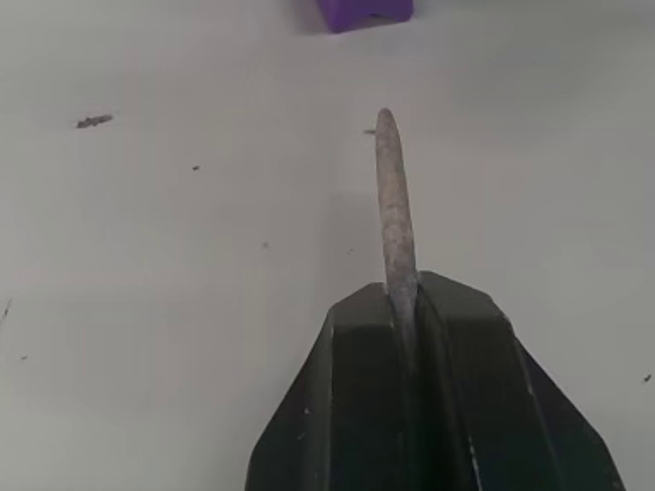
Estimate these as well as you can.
Work out how far point (100, 341) is from the camera's viewpoint. I need it in inches. Digits only. 4.5
Is point (293, 147) more remote from the camera than point (57, 377)? Yes
Which is farther from the spot the photo was taken from, point (419, 76) or point (231, 283)? point (419, 76)
So how far away from us is point (255, 9) in this picture in inches? Digits only. 6.5
please estimate depth for point (385, 24)
I need it in inches. Digits only. 6.4
Point (100, 341) is how far from point (255, 9) in inches? Digits only. 3.6
What's the as-the-crow-flies distance from point (419, 76) to point (293, 147) in inches? Digits only. 1.4
